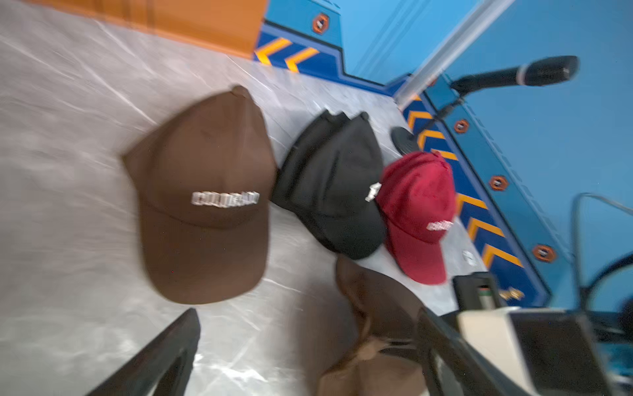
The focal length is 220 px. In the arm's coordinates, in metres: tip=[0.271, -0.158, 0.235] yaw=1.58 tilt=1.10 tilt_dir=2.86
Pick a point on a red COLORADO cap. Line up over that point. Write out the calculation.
Red COLORADO cap: pixel (416, 195)
Where the gripper would land: (216, 334)
Gap right in the picture ≈ 0.300 m
Gap up in the picture ≈ 0.209 m
Picture right, in the arm's axes = (cos(yaw), sin(yaw)) = (cos(1.58), sin(1.58)) = (-0.009, 1.000)
Picture up, in the arm's axes = (-sin(yaw), cos(yaw)) = (-1.000, -0.009)
Move = gap right × picture right + gap up × picture up = 0.300 × (-0.009, 1.000) + 0.209 × (-1.000, -0.009) = (-0.212, 0.298) m
Goal = tip + move = (0.271, -0.158) + (-0.212, 0.298) = (0.059, 0.140) m
Length of the move = √((-0.212)² + 0.298²) = 0.366 m
Lined up already (within 0.02 m)? 0.366 ≥ 0.02, so no
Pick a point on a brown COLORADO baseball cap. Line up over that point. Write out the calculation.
Brown COLORADO baseball cap: pixel (201, 168)
Where the gripper would land: (216, 334)
Gap right in the picture ≈ -0.062 m
Gap up in the picture ≈ 0.142 m
Picture right, in the arm's axes = (cos(yaw), sin(yaw)) = (cos(1.58), sin(1.58)) = (-0.009, 1.000)
Picture up, in the arm's axes = (-sin(yaw), cos(yaw)) = (-1.000, -0.009)
Move = gap right × picture right + gap up × picture up = -0.062 × (-0.009, 1.000) + 0.142 × (-1.000, -0.009) = (-0.141, -0.063) m
Goal = tip + move = (0.271, -0.158) + (-0.141, -0.063) = (0.130, -0.221) m
Length of the move = √((-0.141)² + (-0.063)²) = 0.154 m
Lined up already (within 0.02 m)? 0.154 ≥ 0.02, so no
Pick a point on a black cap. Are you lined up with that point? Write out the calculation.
Black cap: pixel (330, 193)
Where the gripper would land: (216, 334)
Gap right in the picture ≈ 0.122 m
Gap up in the picture ≈ 0.178 m
Picture right, in the arm's axes = (cos(yaw), sin(yaw)) = (cos(1.58), sin(1.58)) = (-0.009, 1.000)
Picture up, in the arm's axes = (-sin(yaw), cos(yaw)) = (-1.000, -0.009)
Move = gap right × picture right + gap up × picture up = 0.122 × (-0.009, 1.000) + 0.178 × (-1.000, -0.009) = (-0.179, 0.120) m
Goal = tip + move = (0.271, -0.158) + (-0.179, 0.120) = (0.092, -0.038) m
Length of the move = √((-0.179)² + 0.120²) = 0.216 m
Lined up (within 0.02 m)? 0.216 ≥ 0.02, so no
